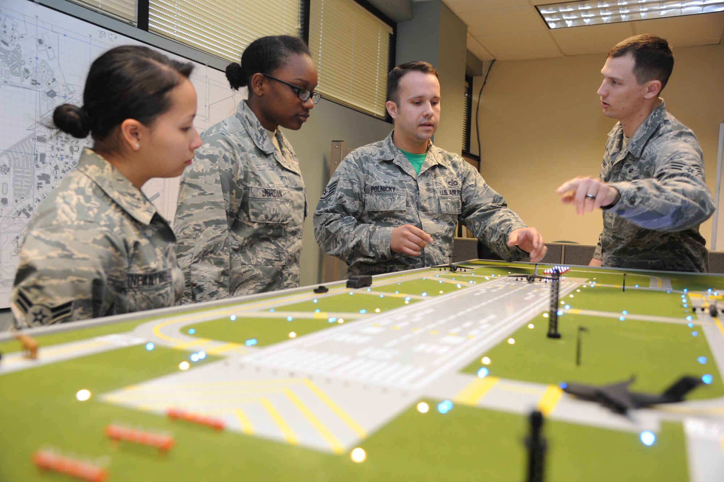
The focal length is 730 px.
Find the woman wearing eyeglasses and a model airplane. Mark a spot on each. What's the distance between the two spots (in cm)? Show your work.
Woman wearing eyeglasses: pixel (249, 181), depth ≈ 176.6 cm
Model airplane: pixel (630, 398), depth ≈ 97.6 cm
Gap across the image ≈ 72.1 cm
Depth gap = 176.6 - 97.6 = 79.0 cm
Straight-line distance = sqrt(gap across the image^2 + depth gap^2) = sqrt(72.1^2 + 79.0^2) = 107.0 cm
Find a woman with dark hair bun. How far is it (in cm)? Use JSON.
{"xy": [108, 197], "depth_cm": 133.1}
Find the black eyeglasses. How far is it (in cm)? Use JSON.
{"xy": [299, 90], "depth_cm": 184.0}
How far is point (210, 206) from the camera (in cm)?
164.8
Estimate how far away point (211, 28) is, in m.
2.85
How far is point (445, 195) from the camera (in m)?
2.26
